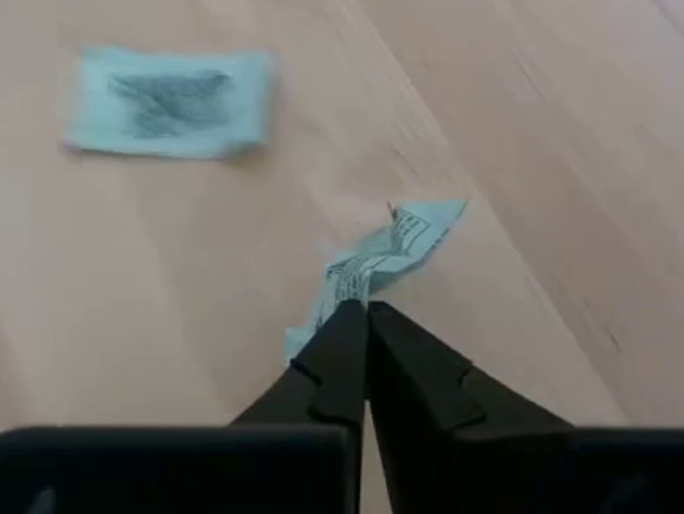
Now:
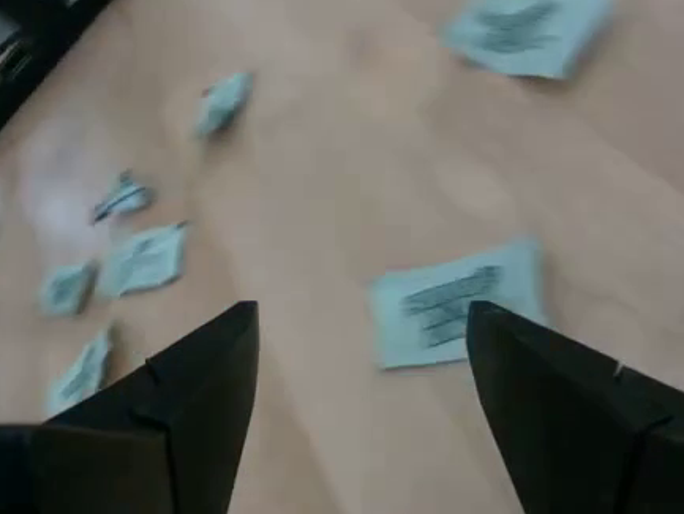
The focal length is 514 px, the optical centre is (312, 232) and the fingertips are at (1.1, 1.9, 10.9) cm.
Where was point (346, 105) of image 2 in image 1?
out of view
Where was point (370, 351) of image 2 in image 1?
[60, 126]
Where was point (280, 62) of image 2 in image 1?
out of view
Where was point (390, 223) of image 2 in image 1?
out of view
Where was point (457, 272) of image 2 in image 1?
[181, 69]
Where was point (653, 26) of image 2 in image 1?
out of view
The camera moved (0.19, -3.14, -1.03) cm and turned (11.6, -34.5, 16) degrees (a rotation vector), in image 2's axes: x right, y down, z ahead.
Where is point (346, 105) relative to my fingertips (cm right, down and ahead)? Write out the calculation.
Same point in image 1: out of view, so can't triangulate
Estimated depth ~ 23.3 cm
Right of the camera = (x - centre x) * depth / focal length = (346 - 312) * 23.3 / 514 = 1.5 cm
Down from the camera = (y - centre y) * depth / focal length = (105 - 232) * 23.3 / 514 = -5.8 cm
Offset = (right, down, depth) - fingertips = (1.5, -5.8, 23.3) - (1.1, 1.9, 10.9) = (0.4, -7.7, 12.4) cm
Between the fingers? no
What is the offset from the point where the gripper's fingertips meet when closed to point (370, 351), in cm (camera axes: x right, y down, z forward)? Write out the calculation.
Same point in image 1: (60, 126)
Lens distortion: small
With the camera's turn undone = (60, 126) rotated by (-11.6, 34.5, -16) degrees = (383, 262)
Shift in y = 262 - 351 = -89 px
Pixels from centre = 262 - 232 = 30 px
Depth = (focal length * move down - pixels from centre * move ahead) / shift = (514 * (-3.14) - 30 * (-1.03)) / (-89) = (-1613.96 - (-30.9)) / (-89) = -1583.06 / (-89) = 17.8 cm
Right of the camera = (x - centre x) * depth / focal length = (370 - 312) * 17.8 / 514 = 2.0 cm
Down from the camera = (y - centre y) * depth / focal length = (351 - 232) * 17.8 / 514 = 4.1 cm
Offset = (right, down, depth) - fingertips = (2.0, 4.1, 17.8) - (1.1, 1.9, 10.9) = (0.9, 2.2, 6.9) cm
Between the fingers? no
